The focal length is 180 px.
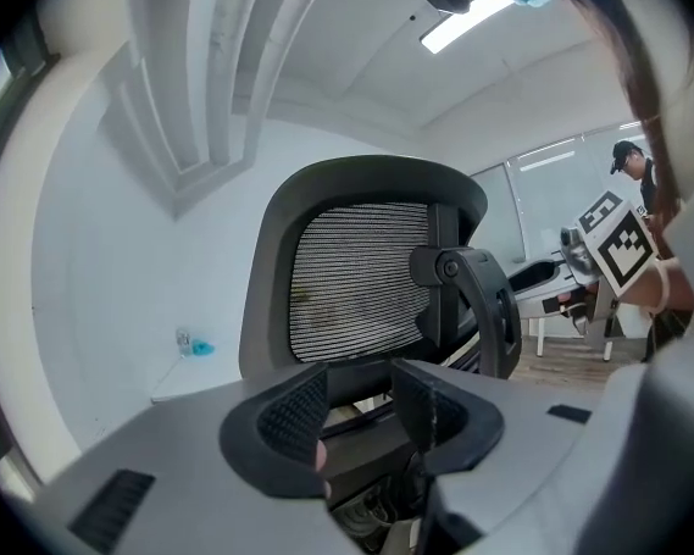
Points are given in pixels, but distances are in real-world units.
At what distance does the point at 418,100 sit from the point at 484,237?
1959 mm

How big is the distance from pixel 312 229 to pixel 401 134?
268.8cm

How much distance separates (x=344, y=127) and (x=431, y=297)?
6.700ft

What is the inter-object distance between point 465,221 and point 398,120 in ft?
9.046

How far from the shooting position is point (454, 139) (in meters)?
1.881

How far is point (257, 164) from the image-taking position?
3.663 ft

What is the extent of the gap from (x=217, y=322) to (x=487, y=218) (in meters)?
2.931

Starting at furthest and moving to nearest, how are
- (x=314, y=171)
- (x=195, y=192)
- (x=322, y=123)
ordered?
(x=322, y=123), (x=195, y=192), (x=314, y=171)

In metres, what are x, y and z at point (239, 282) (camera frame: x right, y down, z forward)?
(-0.691, 0.037, 1.102)

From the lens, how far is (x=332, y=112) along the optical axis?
145.4 cm

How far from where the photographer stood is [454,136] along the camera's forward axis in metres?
1.858

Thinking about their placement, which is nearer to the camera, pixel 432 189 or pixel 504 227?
pixel 432 189

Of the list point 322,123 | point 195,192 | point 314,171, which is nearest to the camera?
point 314,171

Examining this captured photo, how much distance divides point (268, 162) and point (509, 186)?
2.559 m

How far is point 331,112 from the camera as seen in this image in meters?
1.450

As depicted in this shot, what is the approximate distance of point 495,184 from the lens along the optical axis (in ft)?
5.597

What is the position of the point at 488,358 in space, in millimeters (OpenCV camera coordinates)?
(100, 59, 106)

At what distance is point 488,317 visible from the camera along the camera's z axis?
0.104 metres

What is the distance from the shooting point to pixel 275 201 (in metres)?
0.117

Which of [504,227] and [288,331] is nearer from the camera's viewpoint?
[288,331]

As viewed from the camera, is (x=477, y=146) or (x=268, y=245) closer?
(x=268, y=245)

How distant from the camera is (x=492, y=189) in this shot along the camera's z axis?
5.772 ft

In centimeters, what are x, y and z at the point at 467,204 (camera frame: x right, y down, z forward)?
(11.9, -7.2, 15.2)
